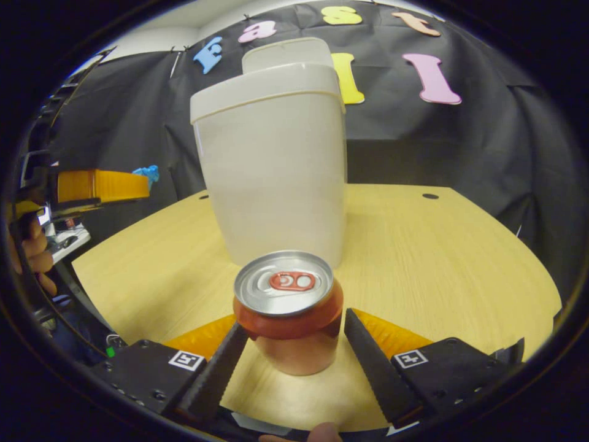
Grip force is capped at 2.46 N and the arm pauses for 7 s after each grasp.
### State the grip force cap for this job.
The grip force is capped at 2.46 N.

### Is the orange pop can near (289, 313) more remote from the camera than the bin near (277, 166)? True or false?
false

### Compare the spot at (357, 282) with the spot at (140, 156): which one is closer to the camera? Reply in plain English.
For the spot at (357, 282) versus the spot at (140, 156), closer to the camera is the spot at (357, 282).

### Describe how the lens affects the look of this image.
A wide fisheye lens curves the scene and leaves the corners dark.

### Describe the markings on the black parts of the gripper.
Each side has a small square black-and-white marker on it.

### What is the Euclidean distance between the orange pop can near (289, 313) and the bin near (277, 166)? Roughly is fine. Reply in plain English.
Measured point to point, the orange pop can near (289, 313) and the bin near (277, 166) are 0.18 meters apart.

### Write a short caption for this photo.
Gripper around a drink can

